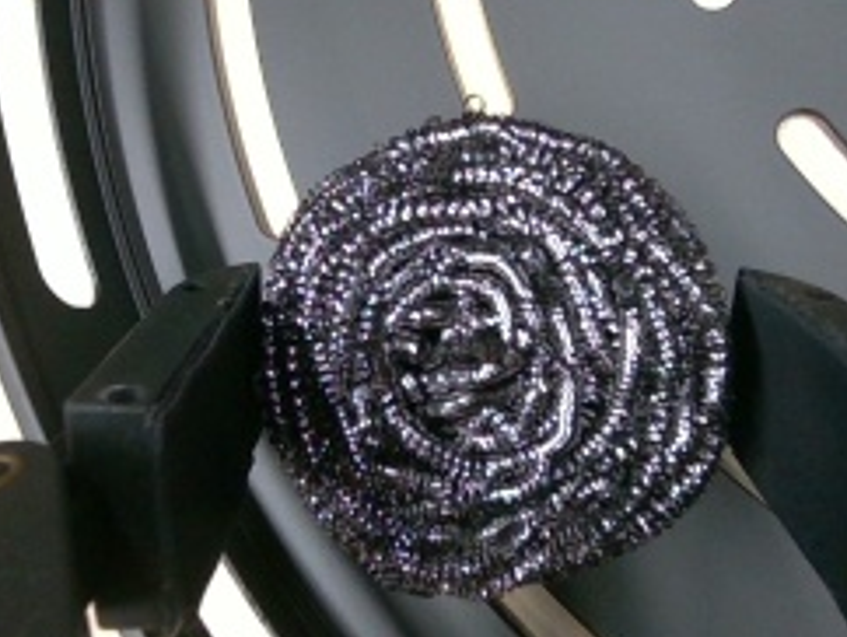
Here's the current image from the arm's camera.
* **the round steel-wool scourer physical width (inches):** 1.8
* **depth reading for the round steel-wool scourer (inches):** 2.8
